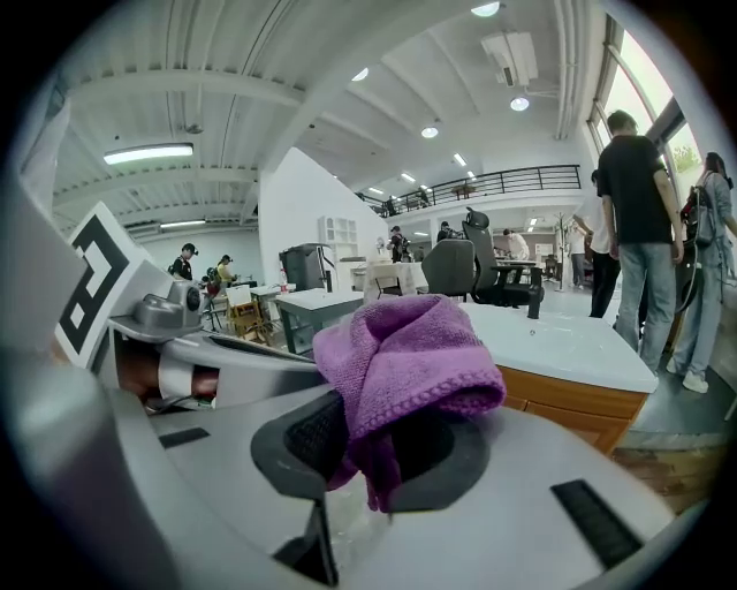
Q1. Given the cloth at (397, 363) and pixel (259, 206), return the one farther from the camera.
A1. Pixel (259, 206), it's more distant.

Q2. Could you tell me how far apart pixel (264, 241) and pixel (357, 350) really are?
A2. 10.2 feet

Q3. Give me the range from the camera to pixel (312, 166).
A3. Estimated at 11.0 feet.

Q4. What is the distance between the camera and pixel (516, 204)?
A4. It's roughly 13.1 feet from the lens.

